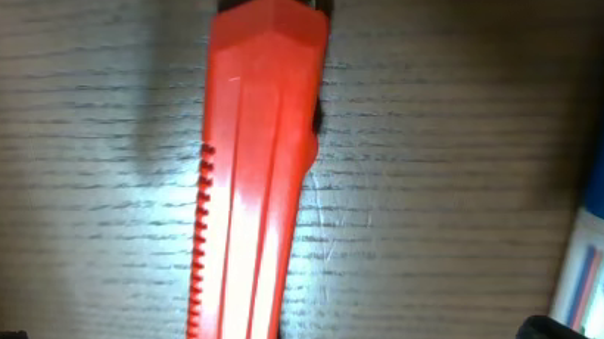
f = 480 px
- Along the viewing direction, how far away is the point at (516, 87)? Answer in metres. Return JSON.
- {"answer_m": 0.108}
- What's the distance to the point at (128, 299) from the camera position? Answer in metres. Return JSON.
- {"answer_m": 0.142}
- Measure the point at (128, 299) to the point at (343, 109), straight line. Answer in metres. Return JSON.
- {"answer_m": 0.088}
- between the point at (343, 109) and the point at (158, 332) which is further from camera
Return JSON.
- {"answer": "point at (158, 332)"}
- Compute the depth of the point at (379, 179) in camera coordinates. Answer in metres. Return JSON.
- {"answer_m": 0.120}
- What distance separates the point at (363, 173) from the camera? Answer in metres. Return JSON.
- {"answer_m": 0.119}
- How far is the point at (338, 258) from me, looking through this camera? Answer in metres. Return JSON.
- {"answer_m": 0.131}
